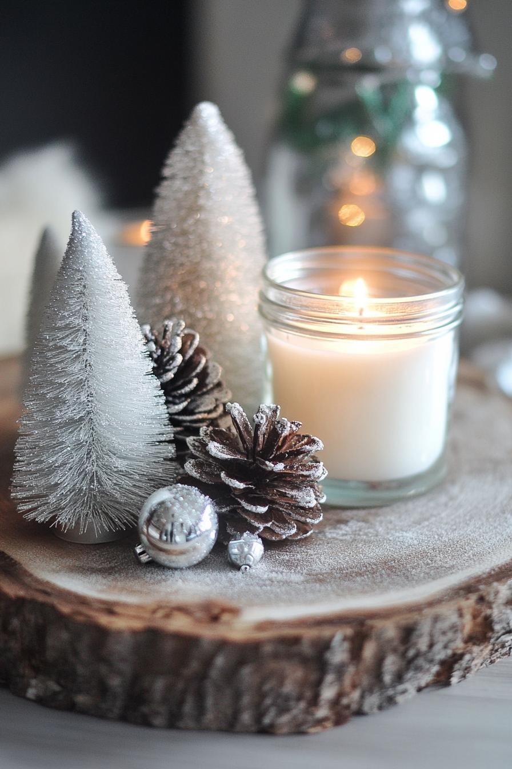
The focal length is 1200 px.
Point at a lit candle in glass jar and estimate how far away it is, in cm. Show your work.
Location: (366, 364)
Opposite edges: (341, 248), (396, 498)
Span in the image = sqrt((396 - 341)**2 + (498 - 248)**2) = 256 px
Actual span ~ 9.7 cm
Depth = focal length * actual span / span in the image = 1200 * 9.7 / 256 = 45.5 cm
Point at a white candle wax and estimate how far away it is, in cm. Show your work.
Location: (367, 400)
Opposite edges: (272, 368), (445, 426)
Span in the image = sqrt((445 - 272)**2 + (426 - 368)**2) = 182 px
Actual span ~ 6.9 cm
Depth = focal length * actual span / span in the image = 1200 * 6.9 / 182 = 45.5 cm
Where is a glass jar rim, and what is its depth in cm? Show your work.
Location: (382, 314)
Opposite edges: (263, 289), (462, 295)
Span in the image = sqrt((462 - 263)**2 + (295 - 289)**2) = 199 px
Actual span ~ 7.7 cm
Depth = focal length * actual span / span in the image = 1200 * 7.7 / 199 = 46.4 cm
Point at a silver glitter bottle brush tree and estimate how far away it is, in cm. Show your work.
Location: (91, 405)
Opposite edges: (79, 211), (91, 541)
Span in the image = sqrt((91 - 79)**2 + (541 - 211)**2) = 330 px
Actual span ~ 11.4 cm
Depth = focal length * actual span / span in the image = 1200 * 11.4 / 330 = 41.5 cm
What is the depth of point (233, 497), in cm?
42.7
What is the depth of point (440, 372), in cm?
46.4
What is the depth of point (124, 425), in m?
0.420
